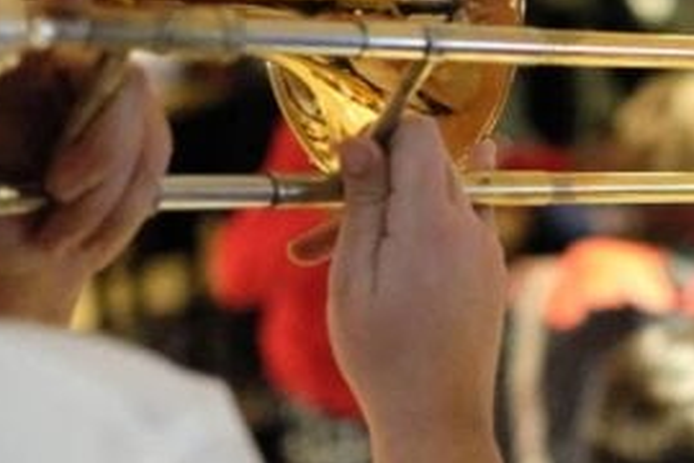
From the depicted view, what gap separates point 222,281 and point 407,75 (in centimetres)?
185

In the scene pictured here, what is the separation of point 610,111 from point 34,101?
7.58 feet

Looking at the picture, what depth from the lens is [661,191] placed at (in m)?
1.16

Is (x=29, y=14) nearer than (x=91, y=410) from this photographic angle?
No

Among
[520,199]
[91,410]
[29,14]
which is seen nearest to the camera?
[91,410]

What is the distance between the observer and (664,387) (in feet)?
5.60

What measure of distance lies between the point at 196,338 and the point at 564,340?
116 centimetres

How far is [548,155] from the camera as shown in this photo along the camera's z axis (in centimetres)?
276

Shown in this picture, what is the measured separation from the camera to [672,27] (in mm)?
3183

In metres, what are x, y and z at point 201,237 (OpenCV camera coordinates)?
(-0.24, 0.01, 3.55)

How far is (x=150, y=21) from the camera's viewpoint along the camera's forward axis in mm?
815

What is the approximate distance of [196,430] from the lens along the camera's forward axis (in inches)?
23.9

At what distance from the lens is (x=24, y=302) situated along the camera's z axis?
885mm

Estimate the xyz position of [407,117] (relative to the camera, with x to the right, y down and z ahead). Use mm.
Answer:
(25, -47, 887)

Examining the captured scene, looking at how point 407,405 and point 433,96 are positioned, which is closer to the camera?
point 407,405

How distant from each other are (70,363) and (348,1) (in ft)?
1.53

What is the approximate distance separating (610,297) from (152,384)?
1834 millimetres

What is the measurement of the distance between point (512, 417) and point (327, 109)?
1.42 m

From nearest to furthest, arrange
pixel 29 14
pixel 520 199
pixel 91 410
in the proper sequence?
pixel 91 410
pixel 29 14
pixel 520 199

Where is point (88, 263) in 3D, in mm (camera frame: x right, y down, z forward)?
(-107, 13, 904)

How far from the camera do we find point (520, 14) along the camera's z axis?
121 centimetres

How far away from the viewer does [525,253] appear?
265 centimetres

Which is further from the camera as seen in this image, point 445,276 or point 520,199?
point 520,199
